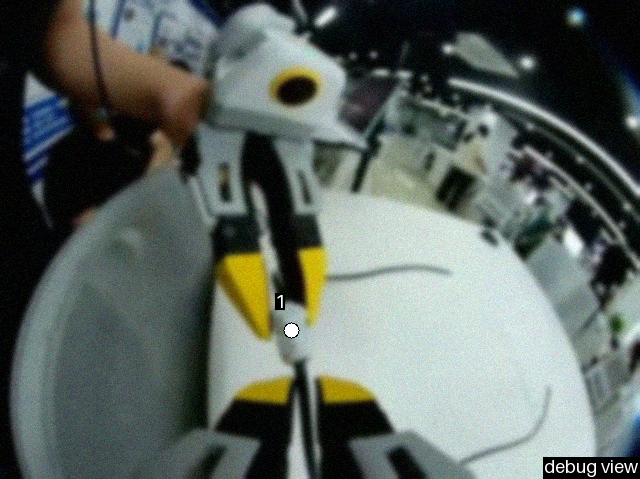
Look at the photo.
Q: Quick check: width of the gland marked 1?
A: 0.020 m
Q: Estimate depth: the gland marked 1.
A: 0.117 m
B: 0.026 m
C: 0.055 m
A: A
